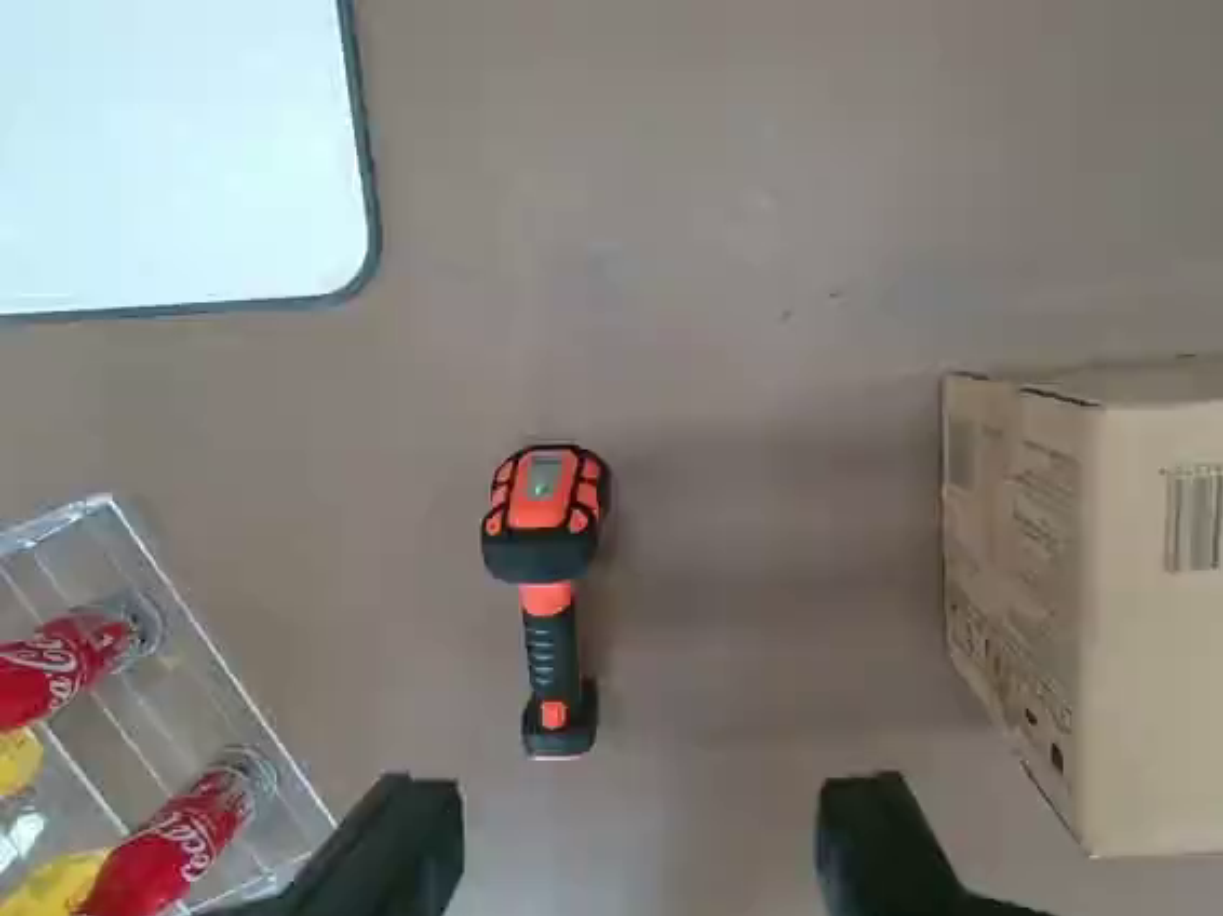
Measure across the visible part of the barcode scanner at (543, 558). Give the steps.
Physical span ≈ 20.2 cm
Edges: (532, 757), (550, 446)
Span in the image = √((550 − 532)² + (757 − 446)²) = 312 px
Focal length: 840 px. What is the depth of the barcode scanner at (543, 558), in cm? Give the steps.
Depth = focal length × physical span / span in the image = 840 × 20.2 / 312 = 54.4 cm
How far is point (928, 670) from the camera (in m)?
0.60
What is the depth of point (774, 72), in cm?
50.5
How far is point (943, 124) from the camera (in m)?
0.51
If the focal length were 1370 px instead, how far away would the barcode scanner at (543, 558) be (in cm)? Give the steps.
Depth = focal length × physical span / span in the image = 1370 × 20.2 / 312 = 88.7 cm
